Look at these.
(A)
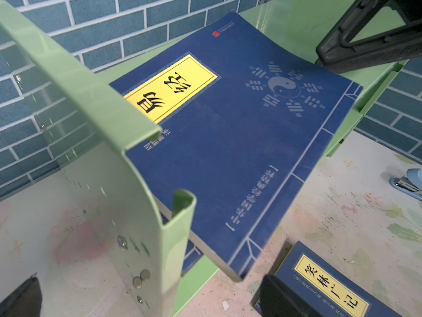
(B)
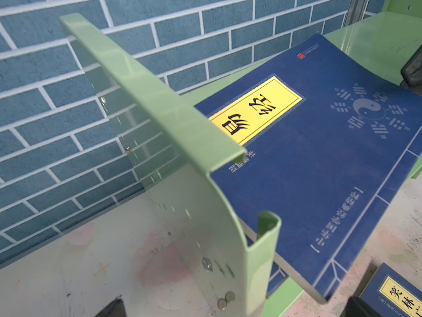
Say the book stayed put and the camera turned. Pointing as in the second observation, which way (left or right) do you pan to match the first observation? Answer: Right.
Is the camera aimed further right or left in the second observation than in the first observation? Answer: Left.
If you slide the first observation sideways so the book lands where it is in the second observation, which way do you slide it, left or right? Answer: Right.
